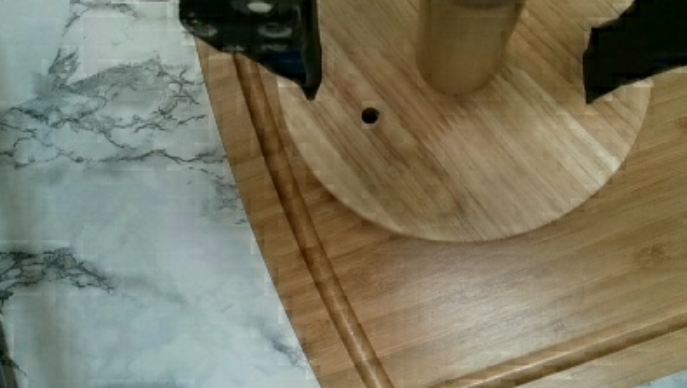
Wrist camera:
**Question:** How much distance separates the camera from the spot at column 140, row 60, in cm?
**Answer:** 26.6 cm

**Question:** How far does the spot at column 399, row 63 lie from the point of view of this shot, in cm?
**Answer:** 20.7 cm

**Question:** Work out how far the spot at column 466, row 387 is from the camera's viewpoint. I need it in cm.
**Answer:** 21.3 cm

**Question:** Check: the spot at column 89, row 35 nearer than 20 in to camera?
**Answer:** yes

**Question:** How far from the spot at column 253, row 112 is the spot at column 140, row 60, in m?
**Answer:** 0.073 m

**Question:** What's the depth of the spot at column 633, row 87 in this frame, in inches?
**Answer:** 7.7 in

